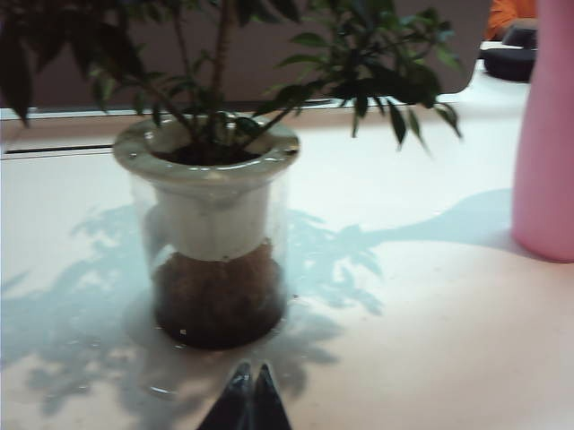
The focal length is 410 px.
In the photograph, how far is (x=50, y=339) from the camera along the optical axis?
0.937ft

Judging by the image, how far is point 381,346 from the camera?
0.29 meters

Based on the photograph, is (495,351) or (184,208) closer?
(184,208)

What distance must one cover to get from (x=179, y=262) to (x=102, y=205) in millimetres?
225

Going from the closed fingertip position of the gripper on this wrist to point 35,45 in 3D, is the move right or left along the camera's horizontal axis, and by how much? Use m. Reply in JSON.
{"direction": "left", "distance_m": 0.092}

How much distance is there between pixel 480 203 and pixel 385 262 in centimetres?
17.8

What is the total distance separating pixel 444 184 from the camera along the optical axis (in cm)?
52.0

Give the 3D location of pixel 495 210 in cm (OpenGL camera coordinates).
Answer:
(22.9, 0.6, -46.6)

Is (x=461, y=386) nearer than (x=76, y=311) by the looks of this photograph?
Yes

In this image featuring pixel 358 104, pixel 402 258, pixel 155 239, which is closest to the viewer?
pixel 358 104

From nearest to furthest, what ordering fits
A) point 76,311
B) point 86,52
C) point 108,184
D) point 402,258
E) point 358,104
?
point 86,52, point 358,104, point 76,311, point 402,258, point 108,184

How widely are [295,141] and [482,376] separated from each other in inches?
7.90

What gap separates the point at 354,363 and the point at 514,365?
0.11 metres

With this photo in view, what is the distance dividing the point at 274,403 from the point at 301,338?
0.22 metres

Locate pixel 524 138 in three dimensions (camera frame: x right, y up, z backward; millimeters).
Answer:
(205, 70, -366)

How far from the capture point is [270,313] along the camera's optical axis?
0.30 m

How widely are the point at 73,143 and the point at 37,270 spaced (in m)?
0.29

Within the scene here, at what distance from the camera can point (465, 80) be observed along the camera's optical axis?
0.81 meters

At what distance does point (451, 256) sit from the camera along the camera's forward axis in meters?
0.39

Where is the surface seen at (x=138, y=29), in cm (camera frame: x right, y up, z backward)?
(-23.2, 27.8, -60.9)

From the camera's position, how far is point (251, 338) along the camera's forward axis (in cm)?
29.0

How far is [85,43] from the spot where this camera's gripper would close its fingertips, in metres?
0.14

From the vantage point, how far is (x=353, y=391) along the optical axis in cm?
26.1

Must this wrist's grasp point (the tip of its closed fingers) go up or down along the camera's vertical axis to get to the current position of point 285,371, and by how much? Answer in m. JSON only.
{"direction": "down", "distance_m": 0.065}

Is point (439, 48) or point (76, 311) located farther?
point (76, 311)

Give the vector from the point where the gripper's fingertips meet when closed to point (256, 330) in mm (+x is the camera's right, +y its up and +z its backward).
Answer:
(-18, -44, -196)

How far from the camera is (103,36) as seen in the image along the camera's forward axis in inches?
6.57
